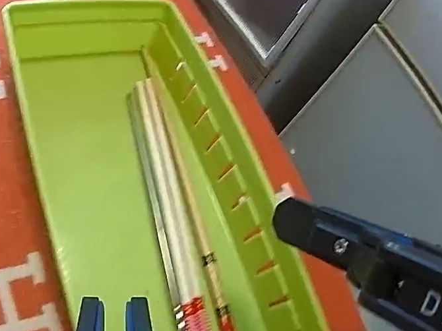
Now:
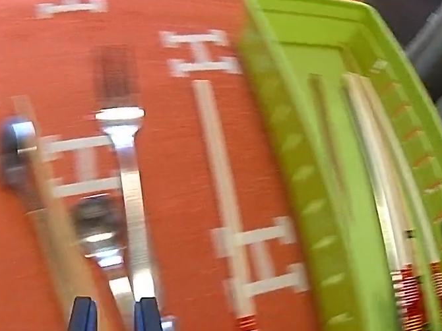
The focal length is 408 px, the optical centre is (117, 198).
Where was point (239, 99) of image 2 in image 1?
[2, 126]
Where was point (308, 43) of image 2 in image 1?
[99, 53]
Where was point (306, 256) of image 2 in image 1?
[60, 295]
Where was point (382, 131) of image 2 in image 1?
[180, 141]
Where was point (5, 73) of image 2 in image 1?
out of view
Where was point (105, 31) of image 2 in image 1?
out of view
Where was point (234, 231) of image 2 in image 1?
out of view
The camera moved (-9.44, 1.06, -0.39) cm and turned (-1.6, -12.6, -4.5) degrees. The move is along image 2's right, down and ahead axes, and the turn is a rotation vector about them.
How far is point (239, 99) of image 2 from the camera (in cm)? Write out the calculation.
Match in image 1: (2, 126)
Lens distortion: too large to triangulate
Estimated depth: about 25.7 cm
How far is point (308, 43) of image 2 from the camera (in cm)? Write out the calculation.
Match in image 1: (99, 53)
Lens distortion: too large to triangulate
Estimated depth: about 28.2 cm
